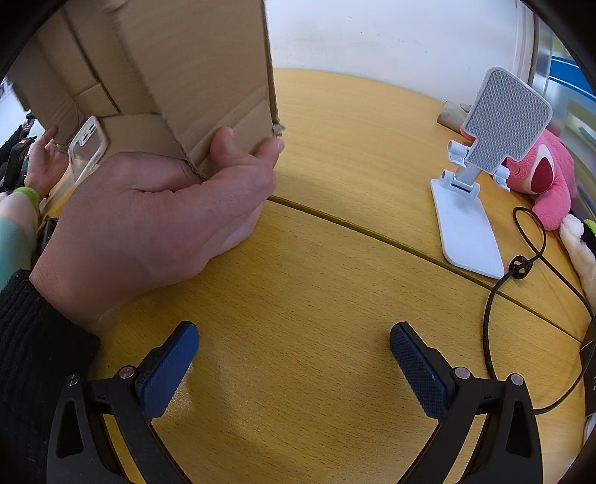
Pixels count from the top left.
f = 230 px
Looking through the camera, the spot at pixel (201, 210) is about 8.0 centimetres away.
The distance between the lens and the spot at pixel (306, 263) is 13.6 centimetres.
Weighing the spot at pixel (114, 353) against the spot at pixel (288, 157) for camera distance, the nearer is the spot at pixel (114, 353).
